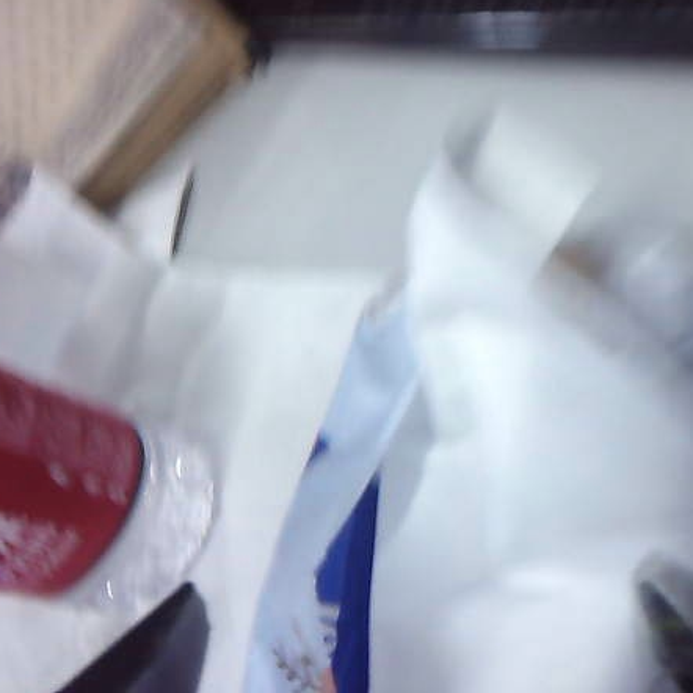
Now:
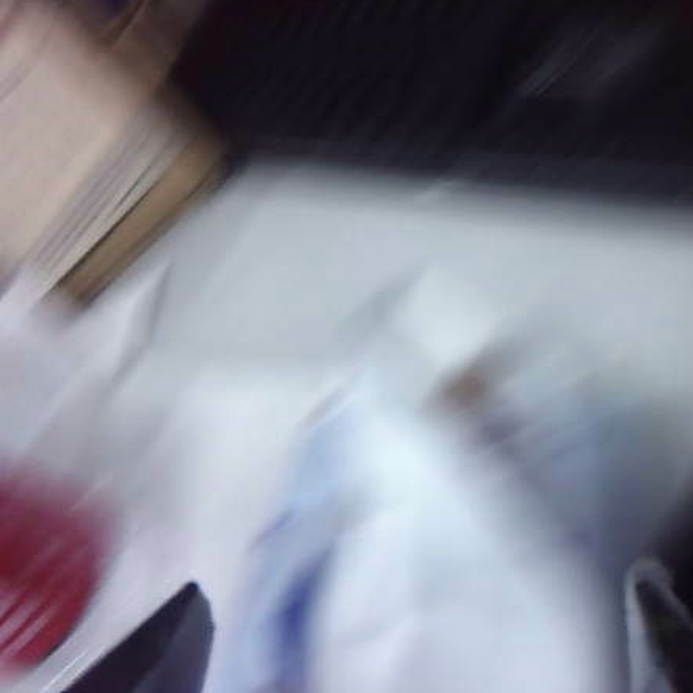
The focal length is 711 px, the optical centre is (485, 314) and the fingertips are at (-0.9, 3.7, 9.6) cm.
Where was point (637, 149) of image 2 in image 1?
out of view
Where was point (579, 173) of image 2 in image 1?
[676, 25]
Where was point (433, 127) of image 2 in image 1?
out of view
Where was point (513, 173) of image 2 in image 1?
[590, 32]
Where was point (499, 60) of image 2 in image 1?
out of view
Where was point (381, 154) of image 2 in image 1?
[428, 24]
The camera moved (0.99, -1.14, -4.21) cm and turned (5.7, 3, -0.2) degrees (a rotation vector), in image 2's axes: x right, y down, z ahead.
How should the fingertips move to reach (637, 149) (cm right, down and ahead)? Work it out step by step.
Match in image 1: out of view, so can't triangulate
Estimated depth: about 24.8 cm
Right of the camera = (x - centre x) * depth / focal length = (637 - 485) * 24.8 / 711 = 5.3 cm
Down from the camera = (y - centre y) * depth / focal length = (149 - 314) * 24.8 / 711 = -5.8 cm
From the fingertips = (right, down, depth) - fingertips = (5.3, -5.8, 24.8) - (-0.9, 3.7, 9.6) = (6.2, -9.5, 15.2) cm
Between the fingers? no
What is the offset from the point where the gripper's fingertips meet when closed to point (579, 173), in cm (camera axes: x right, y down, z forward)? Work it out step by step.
Match in image 1: (676, 25)
Lens distortion: small
With the camera's turn undone = (676, 25) rotated by (-5.7, -3, 0.2) degrees = (632, 108)
Parallax in y = 108 - 173 = -65 px
Pixels from centre = 108 - 314 = -206 px
Depth = (focal length * move down - pixels from centre * move ahead) / parallax = (711 * (-1.14) - (-206) * (-4.21)) / (-65) = (-810.54 - 867.26) / (-65) = -1677.8 / (-65) = 25.8 cm
Right of the camera = (x - centre x) * depth / focal length = (579 - 485) * 25.8 / 711 = 3.4 cm
Down from the camera = (y - centre y) * depth / focal length = (173 - 314) * 25.8 / 711 = -5.1 cm
From the fingertips = (right, down, depth) - fingertips = (3.4, -5.1, 25.8) - (-0.9, 3.7, 9.6) = (4.3, -8.8, 16.2) cm
Between the fingers? no
